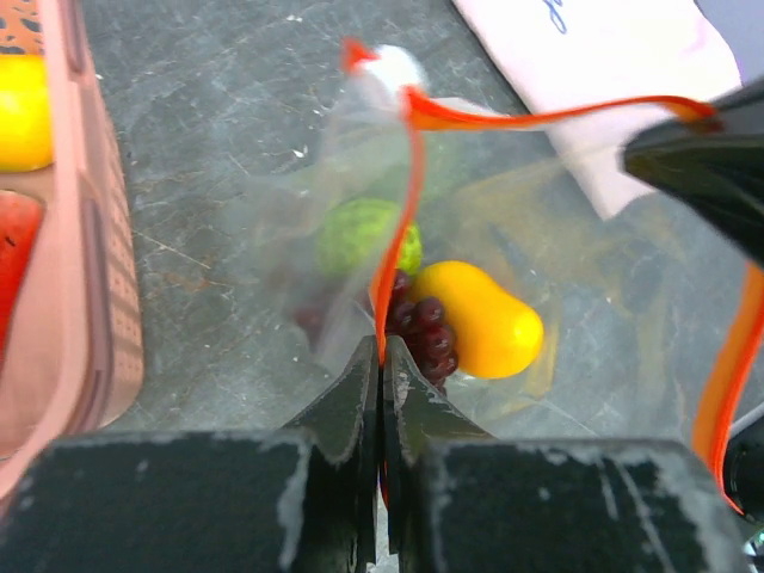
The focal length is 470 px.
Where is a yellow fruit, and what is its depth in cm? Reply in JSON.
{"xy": [499, 331], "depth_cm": 26.8}
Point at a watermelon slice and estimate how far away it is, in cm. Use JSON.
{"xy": [19, 209], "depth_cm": 29.7}
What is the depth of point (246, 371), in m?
0.332
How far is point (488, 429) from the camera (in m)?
0.367
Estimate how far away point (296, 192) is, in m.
0.370
